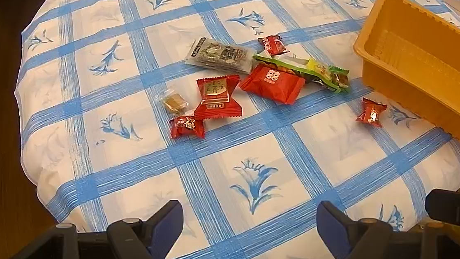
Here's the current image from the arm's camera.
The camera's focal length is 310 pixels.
Prompt: Would the orange tray at x=421, y=61 be in the half of this photo touching the neighbouring image if the neighbour went on the right?
Response: yes

Prompt: If objects are stored in an array ordered by image column, with index 0 at the left, which gets index 0: the red snack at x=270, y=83 or the small red candy at x=183, y=126?
Response: the small red candy

Prompt: Is the x-value of the small red candy at x=183, y=126 larger than that of the red snack in the image?
Response: no

Prompt: Which side edge of the image is the orange tray at x=421, y=61 close to, left or right?
Response: right

